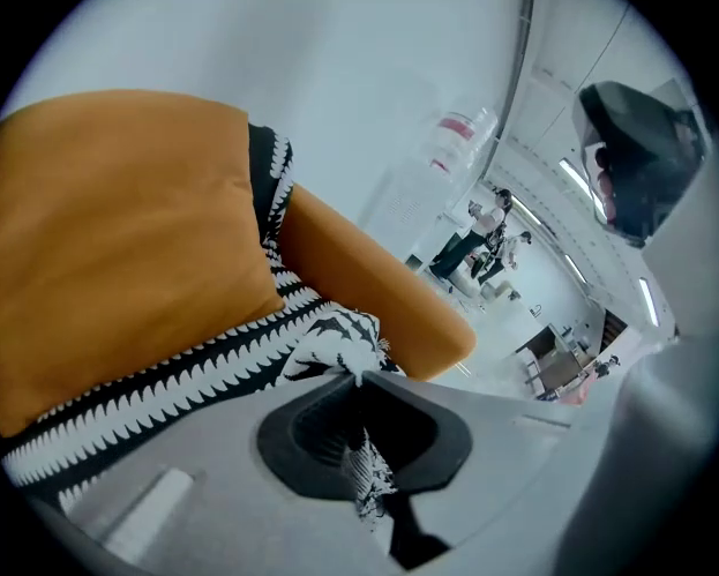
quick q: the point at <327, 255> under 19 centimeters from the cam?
Nope

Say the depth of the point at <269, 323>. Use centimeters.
25.6 centimeters

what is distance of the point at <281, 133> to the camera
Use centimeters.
32.5 centimeters

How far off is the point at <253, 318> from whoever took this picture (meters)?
0.233 meters

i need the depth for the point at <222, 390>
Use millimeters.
157 millimeters

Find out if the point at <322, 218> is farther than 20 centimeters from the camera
Yep

